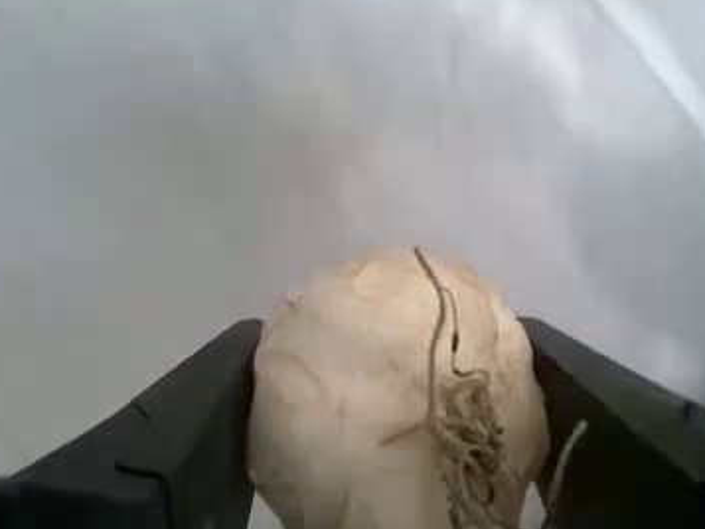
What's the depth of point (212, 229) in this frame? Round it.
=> Close to 0.19 m.
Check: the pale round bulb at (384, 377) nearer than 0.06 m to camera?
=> No.
